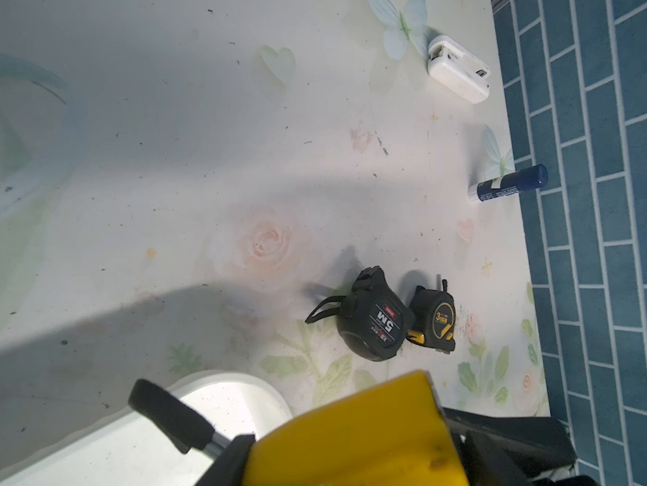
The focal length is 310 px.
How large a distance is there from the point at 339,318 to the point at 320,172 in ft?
0.446

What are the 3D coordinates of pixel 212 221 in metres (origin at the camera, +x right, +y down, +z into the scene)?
(-0.087, -0.015, 0.262)

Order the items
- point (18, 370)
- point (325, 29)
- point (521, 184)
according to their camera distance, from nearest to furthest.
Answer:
1. point (18, 370)
2. point (325, 29)
3. point (521, 184)

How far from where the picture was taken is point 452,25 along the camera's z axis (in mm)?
436

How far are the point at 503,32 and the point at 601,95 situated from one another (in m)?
0.190

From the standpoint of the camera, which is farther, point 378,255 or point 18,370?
point 378,255

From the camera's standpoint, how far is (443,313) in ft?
1.081

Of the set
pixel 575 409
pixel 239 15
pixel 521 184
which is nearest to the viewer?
pixel 239 15

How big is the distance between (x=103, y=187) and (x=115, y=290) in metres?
0.066

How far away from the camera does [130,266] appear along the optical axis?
235 mm

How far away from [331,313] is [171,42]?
0.797 feet

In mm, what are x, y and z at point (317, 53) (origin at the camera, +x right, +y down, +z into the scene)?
(-3, -176, 323)

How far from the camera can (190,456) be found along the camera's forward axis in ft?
0.777

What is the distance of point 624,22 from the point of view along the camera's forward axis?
383mm

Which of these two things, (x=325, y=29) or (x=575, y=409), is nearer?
(x=325, y=29)

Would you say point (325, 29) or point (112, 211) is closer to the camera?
point (112, 211)

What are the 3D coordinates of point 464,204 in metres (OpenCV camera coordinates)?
(0.201, -0.049, 0.419)

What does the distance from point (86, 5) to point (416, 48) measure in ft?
1.065

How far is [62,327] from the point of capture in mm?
215

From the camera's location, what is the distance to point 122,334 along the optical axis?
0.749 feet

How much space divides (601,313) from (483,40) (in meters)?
0.451

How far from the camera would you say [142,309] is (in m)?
0.235

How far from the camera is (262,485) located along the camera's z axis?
70mm
